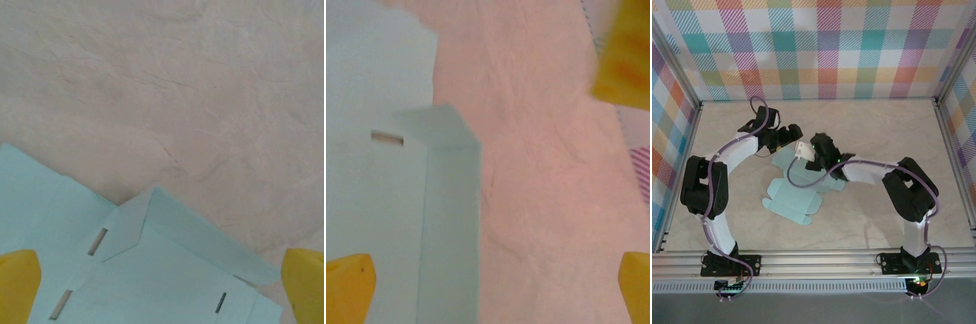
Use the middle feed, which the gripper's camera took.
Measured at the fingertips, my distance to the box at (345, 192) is 4 inches.
